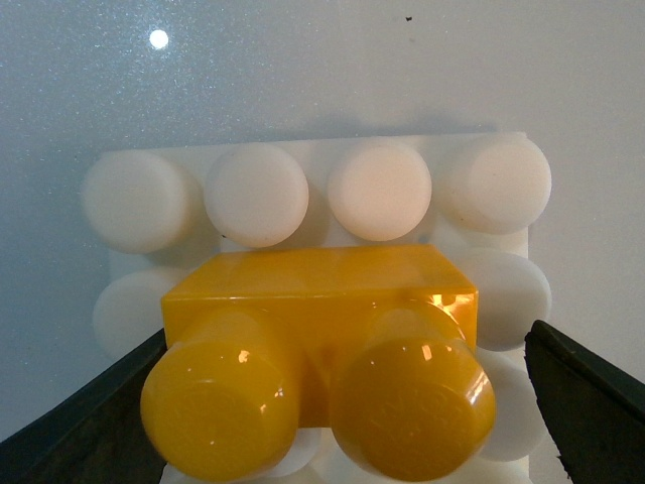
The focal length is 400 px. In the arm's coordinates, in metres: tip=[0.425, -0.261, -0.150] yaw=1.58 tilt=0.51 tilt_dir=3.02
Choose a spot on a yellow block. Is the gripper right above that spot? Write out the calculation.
Yellow block: at (317, 334)
Where the gripper would land: (357, 332)
Error right in the image ≈ -0.012 m
Error up in the image ≈ 0.005 m
Image right, in the arm's axes = (cos(yaw), sin(yaw)) = (cos(1.58), sin(1.58)) = (-0.009, 1.000)
Image up, in the arm's axes = (-sin(yaw), cos(yaw)) = (-1.000, -0.009)
Move = error right × image right + error up × image up = -0.012 × (-0.009, 1.000) + 0.005 × (-1.000, -0.009) = (-0.005, -0.012) m
New position = tip + move = (0.425, -0.261) + (-0.005, -0.012) = (0.420, -0.273) m
Distance to move = √((-0.005)² + (-0.012)²) = 0.013 m
Lined up (within 0.02 m)? 0.013 < 0.02, so yes
